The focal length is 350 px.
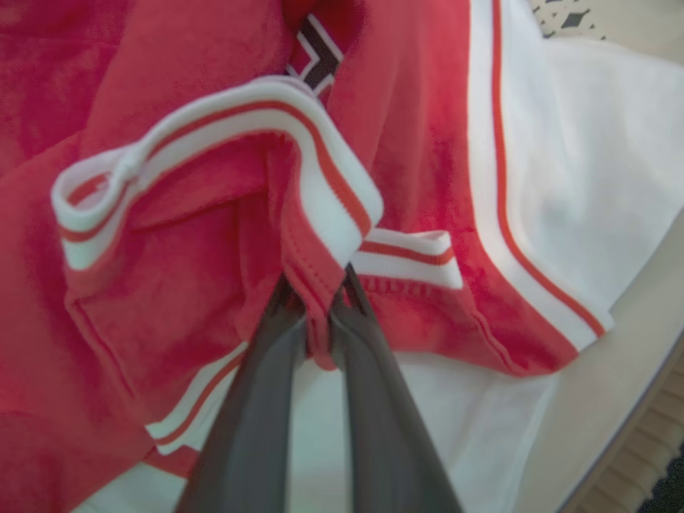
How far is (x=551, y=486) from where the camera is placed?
0.329 feet

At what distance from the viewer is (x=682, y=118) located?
12.2 cm

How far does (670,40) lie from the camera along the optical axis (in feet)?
0.402

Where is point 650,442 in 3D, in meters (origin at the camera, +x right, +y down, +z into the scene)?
(0.080, 0.048, 0.093)

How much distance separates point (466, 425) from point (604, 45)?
0.152m

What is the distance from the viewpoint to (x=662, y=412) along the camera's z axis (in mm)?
96

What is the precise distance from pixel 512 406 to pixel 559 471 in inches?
0.82

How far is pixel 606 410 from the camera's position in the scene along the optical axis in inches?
4.09

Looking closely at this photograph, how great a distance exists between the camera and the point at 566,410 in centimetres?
10.9

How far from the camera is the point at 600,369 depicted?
0.365 feet

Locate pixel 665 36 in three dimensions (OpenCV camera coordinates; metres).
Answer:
(0.115, -0.078, 0.123)

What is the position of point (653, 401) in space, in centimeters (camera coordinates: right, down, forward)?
(8.4, 3.9, 9.8)

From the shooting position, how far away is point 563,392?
113mm

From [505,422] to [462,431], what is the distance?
1.4 centimetres

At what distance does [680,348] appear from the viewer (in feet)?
0.335

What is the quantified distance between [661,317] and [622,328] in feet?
0.035

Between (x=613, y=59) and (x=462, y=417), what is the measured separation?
0.467 ft
